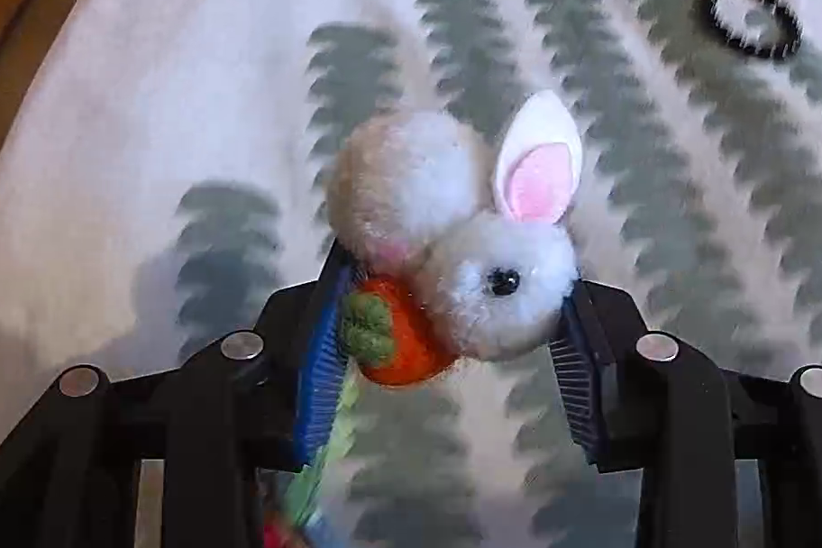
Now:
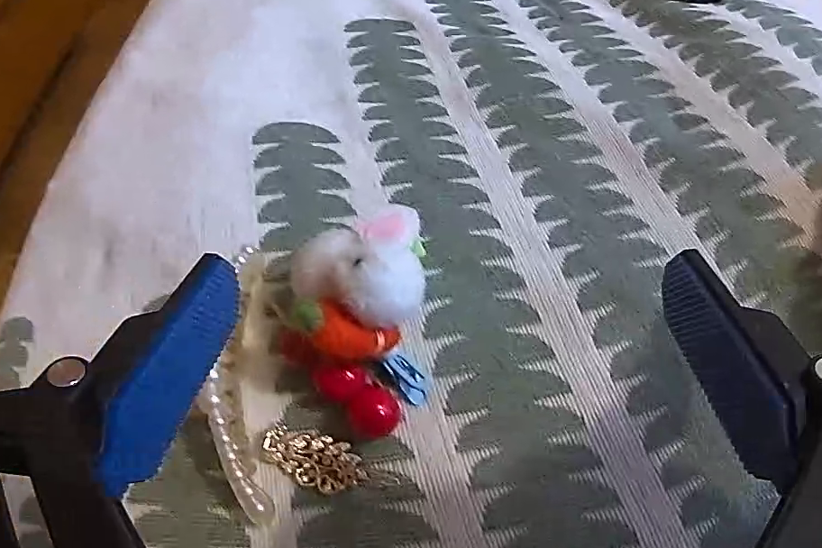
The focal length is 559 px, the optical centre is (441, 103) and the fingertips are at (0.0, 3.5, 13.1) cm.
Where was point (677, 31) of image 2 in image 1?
[722, 106]
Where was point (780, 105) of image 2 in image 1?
[821, 253]
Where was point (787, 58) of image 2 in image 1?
out of view
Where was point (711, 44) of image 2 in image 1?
[760, 142]
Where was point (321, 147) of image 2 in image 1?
[257, 224]
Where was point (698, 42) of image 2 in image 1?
[744, 132]
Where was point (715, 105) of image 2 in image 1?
[744, 235]
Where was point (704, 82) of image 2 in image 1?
[740, 197]
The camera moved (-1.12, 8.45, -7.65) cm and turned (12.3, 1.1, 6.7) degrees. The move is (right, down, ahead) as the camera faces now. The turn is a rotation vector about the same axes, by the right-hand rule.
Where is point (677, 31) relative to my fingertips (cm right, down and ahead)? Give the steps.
Same point in image 1: (722, 106)
Lens distortion: significant, but it mostly cancels in the depth
With the camera's turn undone = (722, 106) rotated by (-12.3, -1.1, -6.7) degrees = (719, 194)
Disparity in y = 194 - 31 = 163 px
Pixels from centre = 194 - 103 = 91 px
Depth = (focal length * move down - pixels from centre * move ahead) / disparity = (559 * 8.45 - 91 * (-7.65)) / 163 = (4723.55 - (-696.15)) / 163 = 5419.7 / 163 = 33.2 cm
Right of the camera: about 15.1 cm
Down from the camera: about -4.6 cm
Offset = (right, down, depth) - fingertips = (15.1, -4.6, 33.2) - (0.0, 3.5, 13.1) = (15.1, -8.1, 20.1) cm
If I closed now, would that point be between the fingertips? no
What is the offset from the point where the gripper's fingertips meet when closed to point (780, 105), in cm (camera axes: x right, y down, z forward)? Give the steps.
Same point in image 1: (821, 253)
Lens distortion: too large to triangulate
Depth: about 25.9 cm
Right of the camera: about 18.2 cm
Down from the camera: about 0.1 cm
Offset = (right, down, depth) - fingertips = (18.2, 0.1, 25.9) - (0.0, 3.5, 13.1) = (18.2, -3.4, 12.8) cm
If I closed now, would that point be between the fingertips? no
